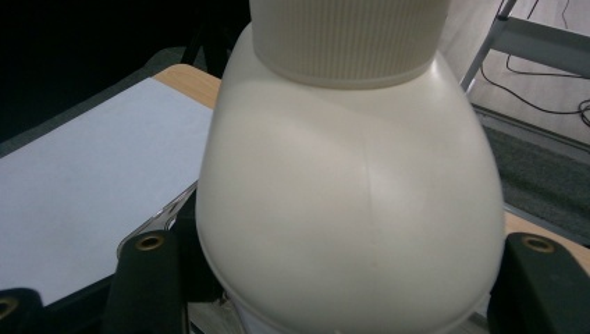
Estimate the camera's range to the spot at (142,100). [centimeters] 41.9 centimeters
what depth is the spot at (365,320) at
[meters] 0.056 meters
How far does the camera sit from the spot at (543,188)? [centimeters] 115.2 centimeters
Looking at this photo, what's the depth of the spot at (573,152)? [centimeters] 126.9 centimeters
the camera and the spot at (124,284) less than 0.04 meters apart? no
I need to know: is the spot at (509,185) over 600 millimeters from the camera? yes
